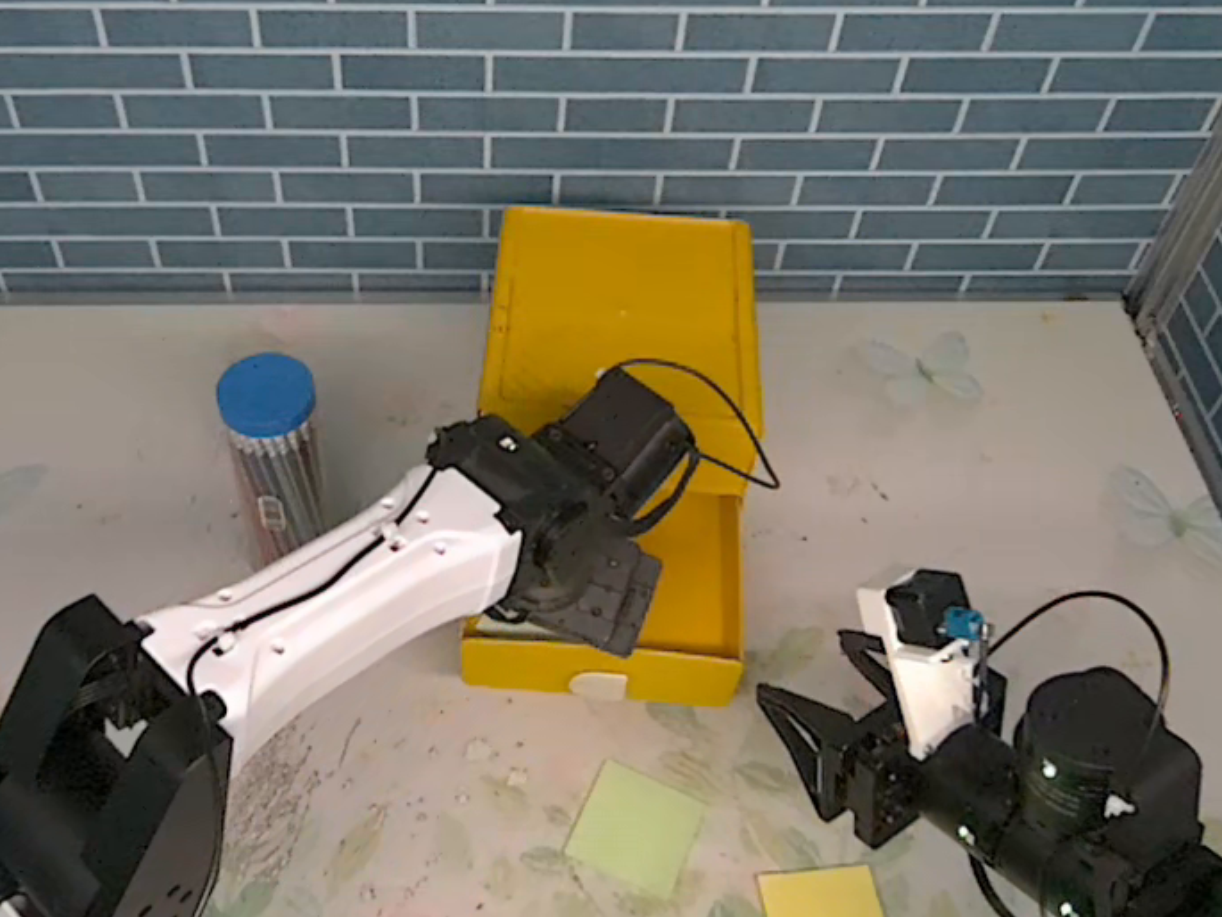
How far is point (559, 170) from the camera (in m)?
1.162
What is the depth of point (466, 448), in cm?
64.2
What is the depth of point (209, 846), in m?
0.519
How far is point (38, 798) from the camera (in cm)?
52.2
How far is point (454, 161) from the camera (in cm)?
115.2
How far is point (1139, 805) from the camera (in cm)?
55.2
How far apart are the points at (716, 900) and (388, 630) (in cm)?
43.3
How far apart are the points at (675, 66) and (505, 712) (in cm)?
53.6
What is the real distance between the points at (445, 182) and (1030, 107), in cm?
50.3
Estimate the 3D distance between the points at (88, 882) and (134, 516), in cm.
62.0
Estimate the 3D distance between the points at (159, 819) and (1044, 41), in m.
0.933
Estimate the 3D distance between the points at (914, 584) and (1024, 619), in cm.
5.7
